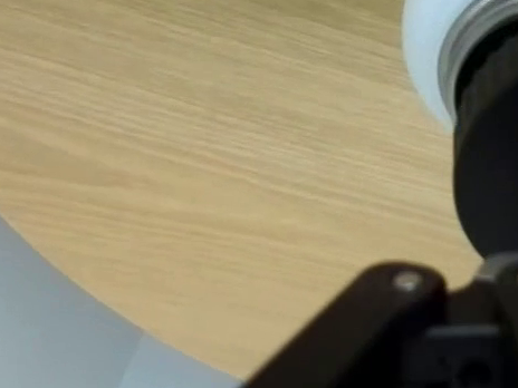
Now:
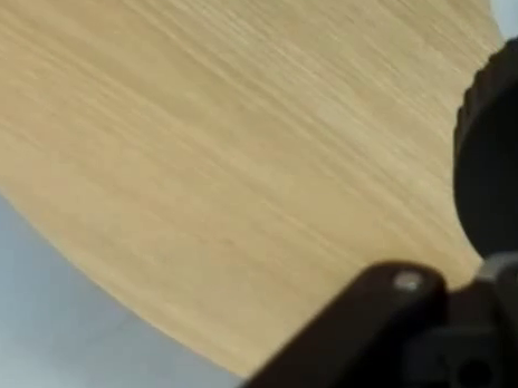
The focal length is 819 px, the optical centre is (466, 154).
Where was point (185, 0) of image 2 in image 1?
[248, 149]
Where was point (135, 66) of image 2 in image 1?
[233, 215]
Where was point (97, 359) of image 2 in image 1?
out of view
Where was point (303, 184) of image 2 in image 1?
[406, 257]
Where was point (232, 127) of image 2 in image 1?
[329, 233]
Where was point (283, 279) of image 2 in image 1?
hidden
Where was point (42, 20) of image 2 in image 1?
[150, 209]
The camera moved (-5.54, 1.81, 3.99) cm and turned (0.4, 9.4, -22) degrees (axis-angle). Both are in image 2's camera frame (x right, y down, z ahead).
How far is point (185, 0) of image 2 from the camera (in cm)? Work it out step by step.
Same point in image 1: (248, 149)
Lens distortion: small
Without the rotation = (248, 149) rotated by (-0.4, -9.4, 22) degrees = (118, 42)
Disparity in x = 118 − 185 = -67 px
Pixels from centre = 118 − 466 = -348 px
Depth = (focal length × move right − pixels from centre × move ahead) ÷ disparity = (819 × (-5.54) − (-348) × 3.99) ÷ (-67) = (-4537.26 − (-1388.52)) ÷ (-67) = -3148.74 ÷ (-67) = 47.0 cm
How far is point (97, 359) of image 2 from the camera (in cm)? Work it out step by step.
Same point in image 1: out of view, so can't triangulate
Depth ≈ 94.3 cm
